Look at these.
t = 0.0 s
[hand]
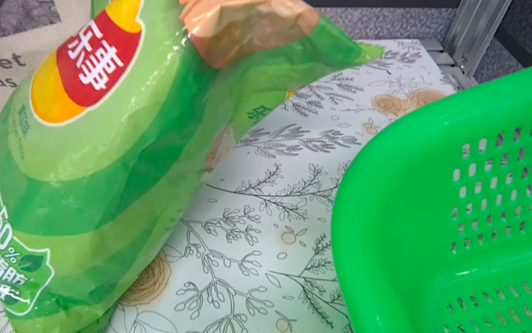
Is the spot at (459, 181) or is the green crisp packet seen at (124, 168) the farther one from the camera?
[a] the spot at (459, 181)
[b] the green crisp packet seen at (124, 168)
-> a
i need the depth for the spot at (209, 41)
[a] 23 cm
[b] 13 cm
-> b
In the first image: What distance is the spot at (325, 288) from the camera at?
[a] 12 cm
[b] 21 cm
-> b
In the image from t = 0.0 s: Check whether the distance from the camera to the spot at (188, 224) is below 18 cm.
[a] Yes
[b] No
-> b
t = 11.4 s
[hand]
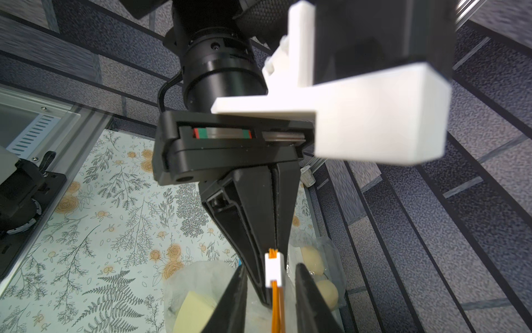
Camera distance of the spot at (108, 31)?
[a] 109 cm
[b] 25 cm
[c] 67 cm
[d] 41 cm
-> d
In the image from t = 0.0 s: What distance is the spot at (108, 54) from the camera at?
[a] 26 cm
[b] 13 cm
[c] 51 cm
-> b
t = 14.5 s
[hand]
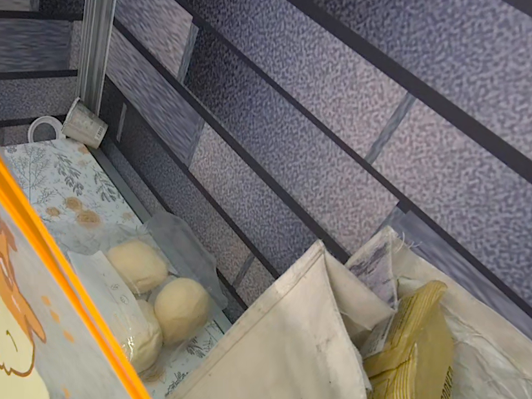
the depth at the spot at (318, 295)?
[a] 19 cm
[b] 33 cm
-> b
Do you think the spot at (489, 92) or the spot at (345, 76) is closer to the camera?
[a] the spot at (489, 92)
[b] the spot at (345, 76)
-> a
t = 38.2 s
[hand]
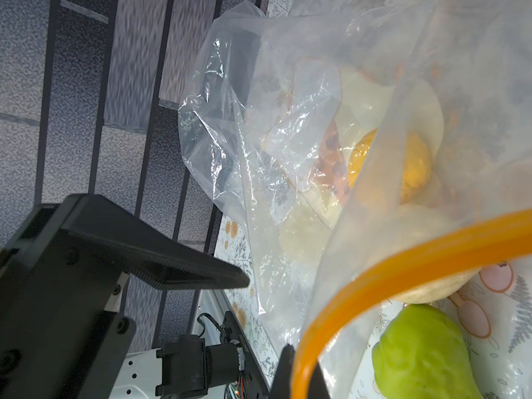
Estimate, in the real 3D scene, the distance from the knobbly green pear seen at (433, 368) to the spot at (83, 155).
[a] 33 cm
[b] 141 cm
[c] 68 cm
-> c
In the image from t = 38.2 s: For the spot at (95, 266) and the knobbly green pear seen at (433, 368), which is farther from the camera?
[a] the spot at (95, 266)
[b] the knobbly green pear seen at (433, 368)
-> b
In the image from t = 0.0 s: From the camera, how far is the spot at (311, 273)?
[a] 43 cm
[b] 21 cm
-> b
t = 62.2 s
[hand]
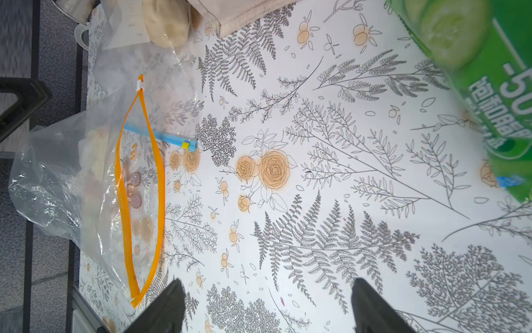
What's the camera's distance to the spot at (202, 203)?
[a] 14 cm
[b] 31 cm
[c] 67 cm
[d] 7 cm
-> b
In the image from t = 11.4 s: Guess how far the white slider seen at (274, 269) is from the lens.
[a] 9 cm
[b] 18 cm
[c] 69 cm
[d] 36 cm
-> a
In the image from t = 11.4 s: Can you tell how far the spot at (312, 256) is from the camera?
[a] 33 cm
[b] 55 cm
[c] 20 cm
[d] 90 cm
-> b
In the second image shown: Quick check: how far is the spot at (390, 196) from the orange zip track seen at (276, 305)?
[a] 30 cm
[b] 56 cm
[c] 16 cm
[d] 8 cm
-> b
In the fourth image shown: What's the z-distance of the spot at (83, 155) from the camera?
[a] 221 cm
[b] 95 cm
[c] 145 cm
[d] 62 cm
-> d
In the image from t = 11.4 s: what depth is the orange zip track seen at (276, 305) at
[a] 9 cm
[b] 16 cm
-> a
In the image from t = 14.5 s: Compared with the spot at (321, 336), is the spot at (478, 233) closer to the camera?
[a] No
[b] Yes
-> a
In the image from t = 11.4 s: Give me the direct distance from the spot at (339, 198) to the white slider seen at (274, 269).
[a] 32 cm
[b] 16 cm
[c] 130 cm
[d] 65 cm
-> d
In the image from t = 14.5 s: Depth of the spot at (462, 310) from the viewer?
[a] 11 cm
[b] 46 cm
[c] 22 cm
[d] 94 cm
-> b
